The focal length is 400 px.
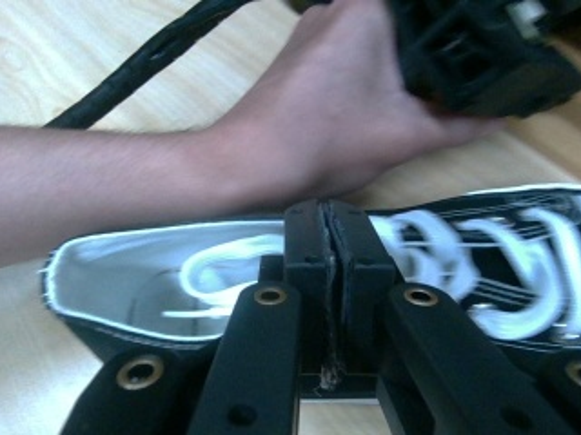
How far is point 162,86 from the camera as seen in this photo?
0.261m

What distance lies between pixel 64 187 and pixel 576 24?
1.052 feet

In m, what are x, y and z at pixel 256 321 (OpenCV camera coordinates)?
(-0.006, 0.017, 0.066)

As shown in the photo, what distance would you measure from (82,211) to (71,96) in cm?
16.8

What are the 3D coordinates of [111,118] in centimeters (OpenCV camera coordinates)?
(-11.5, -6.4, 25.1)

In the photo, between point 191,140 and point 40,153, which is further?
point 191,140

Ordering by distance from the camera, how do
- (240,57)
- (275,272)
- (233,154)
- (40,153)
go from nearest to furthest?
(275,272)
(40,153)
(233,154)
(240,57)

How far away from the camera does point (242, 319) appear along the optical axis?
67mm

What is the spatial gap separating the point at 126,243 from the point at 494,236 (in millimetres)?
131

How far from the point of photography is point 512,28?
0.424ft

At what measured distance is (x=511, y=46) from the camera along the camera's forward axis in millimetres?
129

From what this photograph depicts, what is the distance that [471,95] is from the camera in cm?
14.2

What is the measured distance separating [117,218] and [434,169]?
16.9 cm

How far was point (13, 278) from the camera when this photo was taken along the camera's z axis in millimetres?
206

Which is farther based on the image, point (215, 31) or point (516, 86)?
point (215, 31)

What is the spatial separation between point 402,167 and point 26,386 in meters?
0.222

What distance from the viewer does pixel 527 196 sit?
159 millimetres

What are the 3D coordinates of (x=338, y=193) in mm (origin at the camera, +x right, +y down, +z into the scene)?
(21, -11, 176)

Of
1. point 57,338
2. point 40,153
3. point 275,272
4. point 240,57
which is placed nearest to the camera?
point 275,272

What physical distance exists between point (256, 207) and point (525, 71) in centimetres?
10.6

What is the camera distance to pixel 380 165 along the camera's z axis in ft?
0.558

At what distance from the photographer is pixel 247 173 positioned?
0.151m
